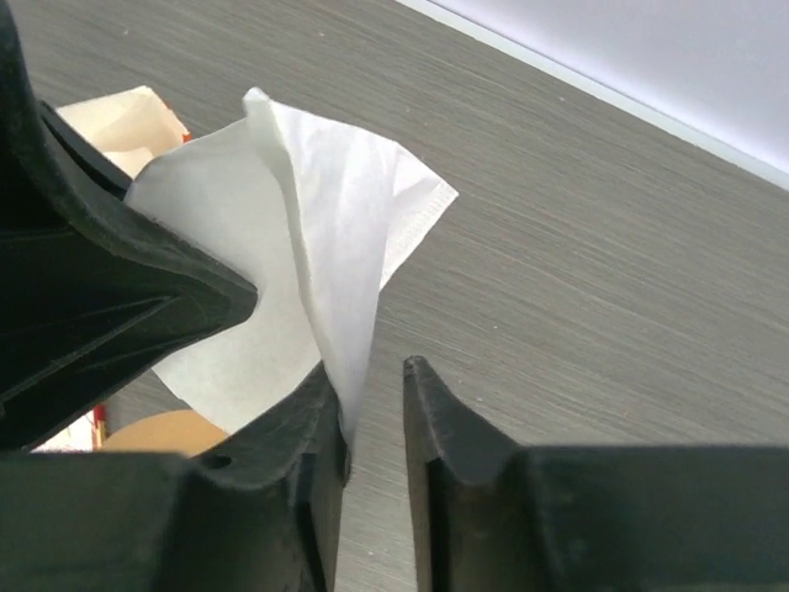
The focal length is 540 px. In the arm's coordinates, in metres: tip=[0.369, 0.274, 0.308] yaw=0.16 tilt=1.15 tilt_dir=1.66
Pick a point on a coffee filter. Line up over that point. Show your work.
Coffee filter: pixel (327, 222)
Spot straight below the gripper: (327, 421)
Error right in the picture: about -0.015 m
Error up in the picture: about 0.030 m
Picture right, in the arm's axes = (cos(yaw), sin(yaw)) = (cos(0.16), sin(0.16)) = (0.987, 0.159)
Picture up, in the arm's axes = (-sin(yaw), cos(yaw)) = (-0.159, 0.987)
Move = error right * picture right + error up * picture up = -0.015 * (0.987, 0.159) + 0.030 * (-0.159, 0.987) = (-0.020, 0.027) m
Target = tip + move = (0.369, 0.274) + (-0.020, 0.027) = (0.349, 0.301) m
Length of the move = sqrt((-0.020)^2 + 0.027^2) = 0.034 m
Lined up before moving (within 0.02 m)? 0.034 >= 0.02, so no
